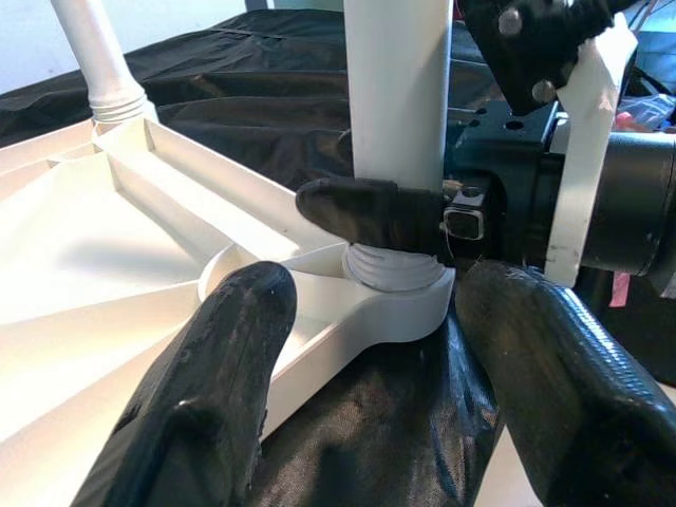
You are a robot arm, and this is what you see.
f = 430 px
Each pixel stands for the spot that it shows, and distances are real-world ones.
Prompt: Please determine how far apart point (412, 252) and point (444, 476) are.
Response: 8.1 cm.

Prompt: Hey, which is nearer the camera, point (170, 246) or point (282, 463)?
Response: Point (282, 463).

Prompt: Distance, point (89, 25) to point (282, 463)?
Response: 32.4 cm.

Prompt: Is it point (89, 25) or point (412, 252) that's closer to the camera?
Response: Point (412, 252).

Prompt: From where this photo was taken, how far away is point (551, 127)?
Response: 13.3 cm.

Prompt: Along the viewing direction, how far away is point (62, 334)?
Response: 17.3 cm.

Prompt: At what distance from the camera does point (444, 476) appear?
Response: 15.2 cm.

